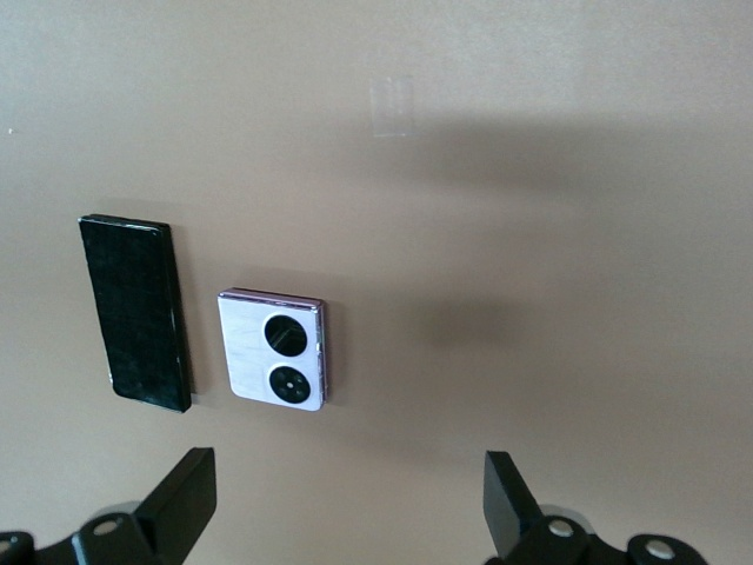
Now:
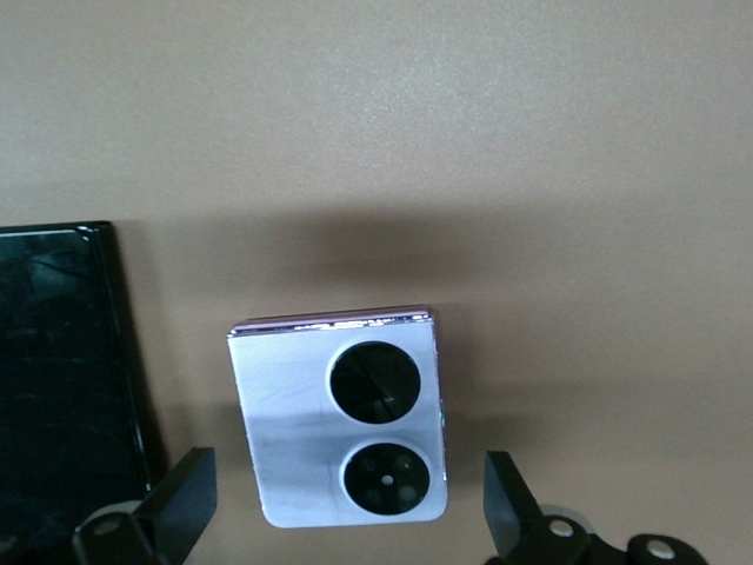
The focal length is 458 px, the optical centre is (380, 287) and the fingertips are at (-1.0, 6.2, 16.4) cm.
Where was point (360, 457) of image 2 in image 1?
[277, 371]
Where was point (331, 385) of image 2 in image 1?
[265, 332]
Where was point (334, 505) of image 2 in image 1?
[264, 391]
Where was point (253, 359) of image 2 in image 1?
[228, 310]
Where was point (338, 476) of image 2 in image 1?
[266, 377]
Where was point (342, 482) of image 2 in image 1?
[268, 381]
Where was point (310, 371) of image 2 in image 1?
[255, 323]
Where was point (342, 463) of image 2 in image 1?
[269, 371]
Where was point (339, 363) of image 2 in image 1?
[268, 322]
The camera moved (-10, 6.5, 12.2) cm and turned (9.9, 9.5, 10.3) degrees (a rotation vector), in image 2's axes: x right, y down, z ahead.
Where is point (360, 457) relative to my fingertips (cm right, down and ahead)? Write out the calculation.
Match in image 1: (277, 371)
Lens distortion: small
Without the rotation = (277, 371) rotated by (-9.9, -9.5, -10.3) degrees = (212, 490)
Parallax in x = 212 - 360 = -148 px
Pixels from centre = 212 - 380 = -168 px
Depth = (focal length * move right - pixels from centre * move ahead) / parallax = (458 * (-10) - (-168) * 12.2) / (-148) = (-4580 - (-2049.6)) / (-148) = -2530.4 / (-148) = 17.1 cm
Right of the camera = (x - centre x) * depth / focal length = (360 - 380) * 17.1 / 458 = -0.7 cm
Down from the camera = (y - centre y) * depth / focal length = (457 - 287) * 17.1 / 458 = 6.3 cm
From the fingertips = (right, down, depth) - fingertips = (-0.7, 6.3, 17.1) - (-1.0, 6.2, 16.4) = (0.3, 0.1, 0.7) cm
Between the fingers? maybe
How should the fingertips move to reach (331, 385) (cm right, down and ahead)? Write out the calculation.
Match in image 1: (265, 332)
Lens distortion: small
Without the rotation = (265, 332) rotated by (-9.9, -9.5, -10.3) degrees = (193, 448)
Parallax in x = 193 - 331 = -138 px
Pixels from centre = 193 - 380 = -187 px
Depth = (focal length * move right - pixels from centre * move ahead) / parallax = (458 * (-10) - (-187) * 12.2) / (-138) = (-4580 - (-2281.4)) / (-138) = -2298.6 / (-138) = 16.7 cm
Right of the camera = (x - centre x) * depth / focal length = (331 - 380) * 16.7 / 458 = -1.8 cm
Down from the camera = (y - centre y) * depth / focal length = (385 - 287) * 16.7 / 458 = 3.6 cm
From the fingertips = (right, down, depth) - fingertips = (-1.8, 3.6, 16.7) - (-1.0, 6.2, 16.4) = (-0.8, -2.6, 0.3) cm
Between the fingers? no
